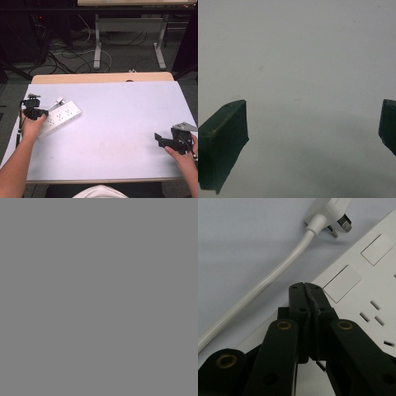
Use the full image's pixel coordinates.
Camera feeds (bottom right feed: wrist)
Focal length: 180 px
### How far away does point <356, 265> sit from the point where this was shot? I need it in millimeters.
around 133 mm

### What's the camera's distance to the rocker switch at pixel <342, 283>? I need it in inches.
around 5.0 in

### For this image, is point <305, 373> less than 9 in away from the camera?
yes

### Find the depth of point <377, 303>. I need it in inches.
around 5.0 in

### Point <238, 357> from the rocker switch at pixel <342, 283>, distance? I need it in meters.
around 0.089 m

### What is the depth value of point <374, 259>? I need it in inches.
around 5.4 in

